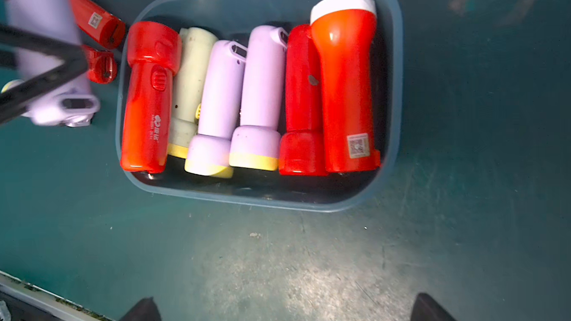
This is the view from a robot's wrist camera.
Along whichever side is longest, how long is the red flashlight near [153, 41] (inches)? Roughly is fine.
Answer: 5 inches.
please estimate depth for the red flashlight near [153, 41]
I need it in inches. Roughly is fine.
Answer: 10 inches.
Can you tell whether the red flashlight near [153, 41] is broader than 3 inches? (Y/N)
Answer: N.
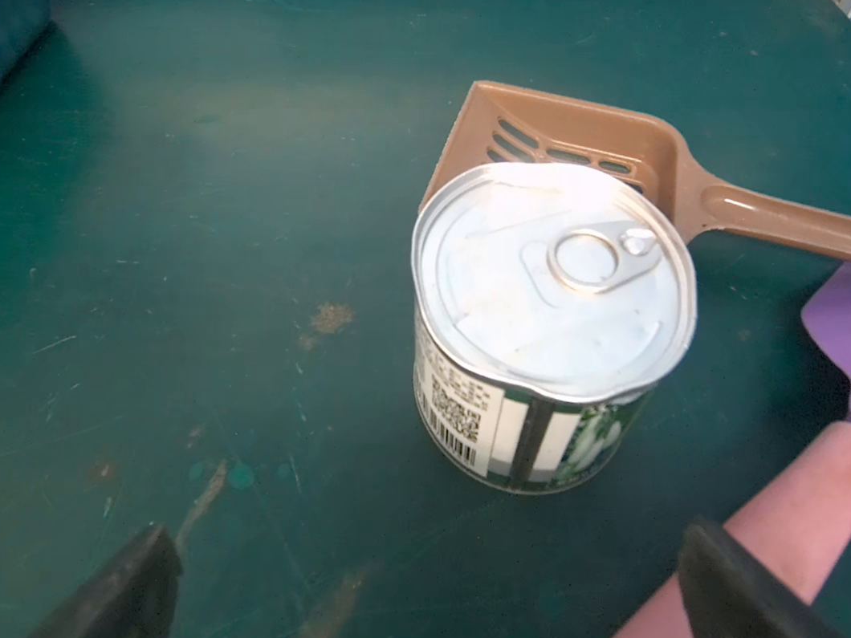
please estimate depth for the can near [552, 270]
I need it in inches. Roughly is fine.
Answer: 6 inches.
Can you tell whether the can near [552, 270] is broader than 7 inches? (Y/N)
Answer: N.
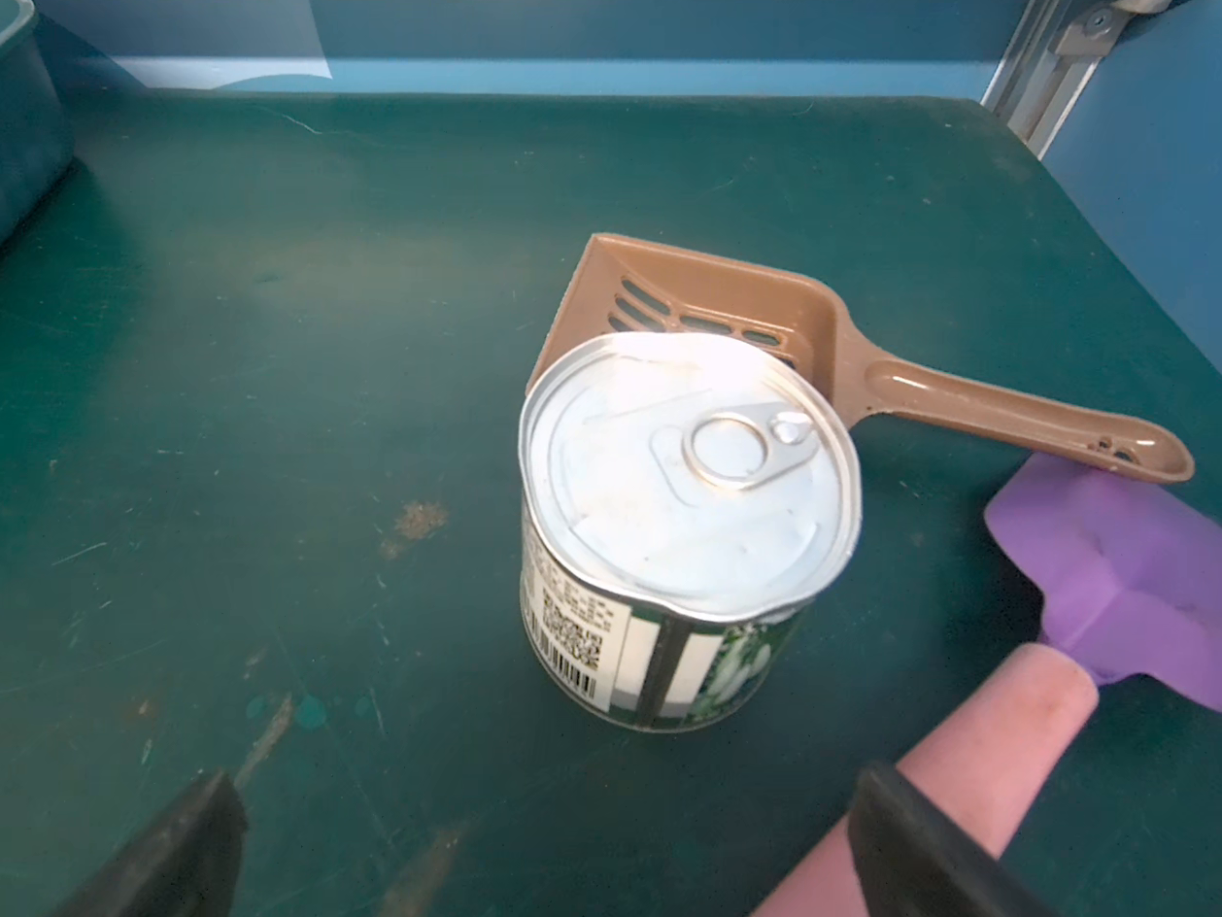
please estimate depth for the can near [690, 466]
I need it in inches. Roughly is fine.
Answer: 6 inches.
